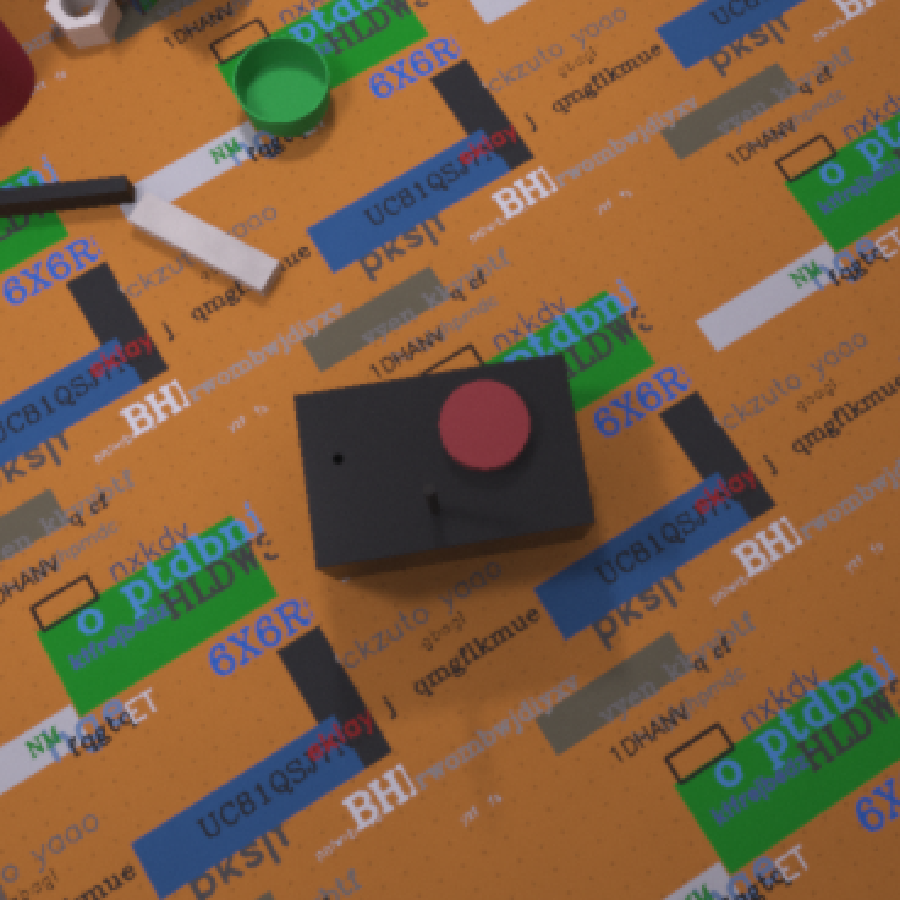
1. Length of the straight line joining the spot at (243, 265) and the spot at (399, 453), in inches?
7.3 inches
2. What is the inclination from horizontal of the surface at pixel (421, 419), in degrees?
0 degrees
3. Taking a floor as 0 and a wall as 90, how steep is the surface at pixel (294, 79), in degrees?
0 degrees
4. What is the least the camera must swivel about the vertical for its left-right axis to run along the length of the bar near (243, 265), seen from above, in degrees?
29 degrees
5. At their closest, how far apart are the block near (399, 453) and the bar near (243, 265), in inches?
3.7 inches
